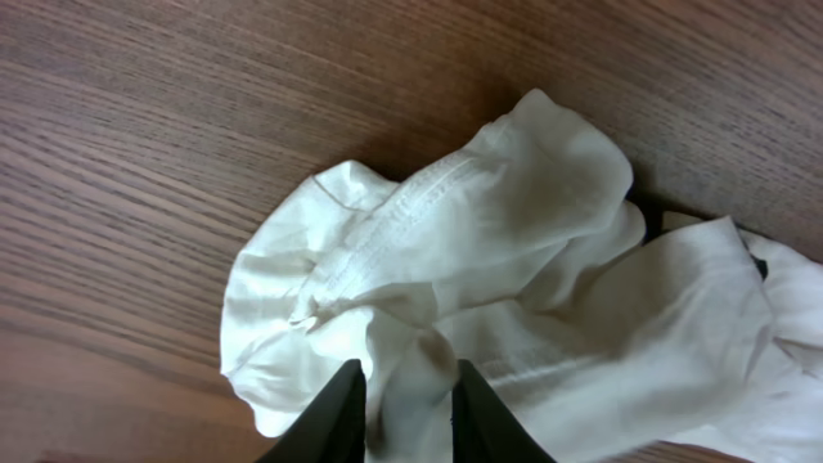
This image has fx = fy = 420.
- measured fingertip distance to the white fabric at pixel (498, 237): 5.7 centimetres
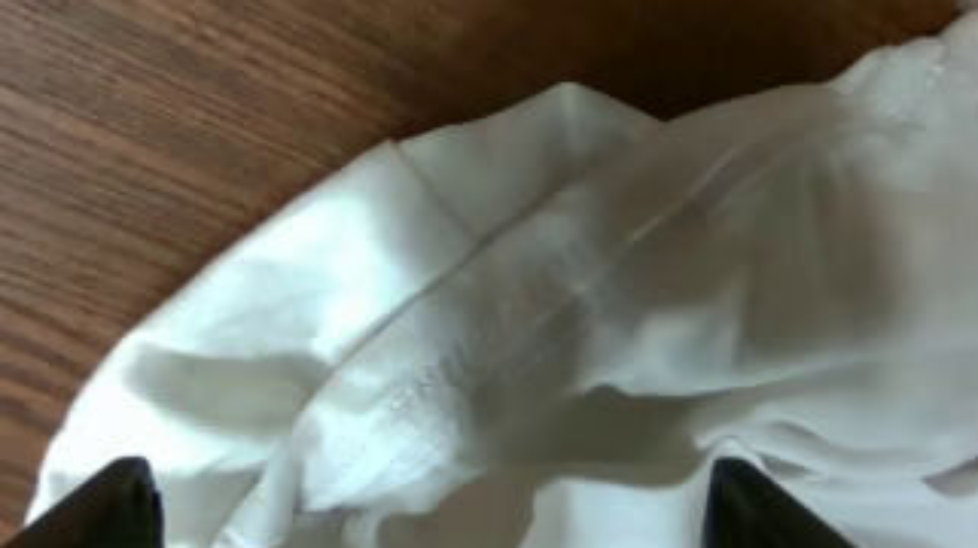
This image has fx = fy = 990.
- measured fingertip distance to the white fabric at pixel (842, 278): 6.7 centimetres
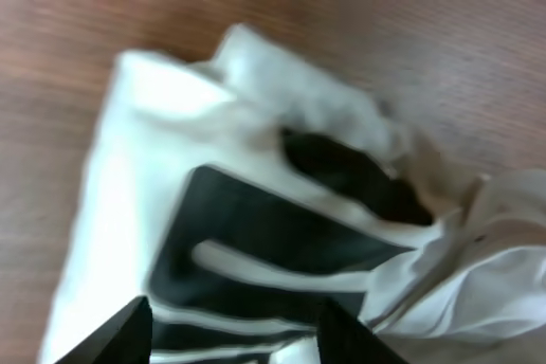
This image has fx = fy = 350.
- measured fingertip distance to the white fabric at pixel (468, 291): 9.9 centimetres
